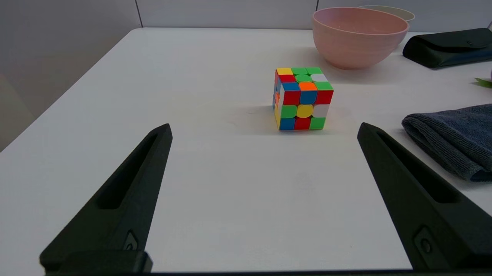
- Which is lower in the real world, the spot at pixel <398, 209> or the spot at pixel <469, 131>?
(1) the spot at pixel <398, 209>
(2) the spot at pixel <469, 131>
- 2
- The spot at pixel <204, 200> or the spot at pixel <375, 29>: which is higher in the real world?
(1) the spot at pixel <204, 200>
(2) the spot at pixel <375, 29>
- 2
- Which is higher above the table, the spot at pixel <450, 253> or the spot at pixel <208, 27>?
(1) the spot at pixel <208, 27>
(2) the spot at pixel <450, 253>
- 2
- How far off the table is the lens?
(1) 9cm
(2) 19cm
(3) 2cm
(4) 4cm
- 2
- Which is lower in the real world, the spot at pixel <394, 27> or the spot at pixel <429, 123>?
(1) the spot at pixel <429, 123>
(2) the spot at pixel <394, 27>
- 1
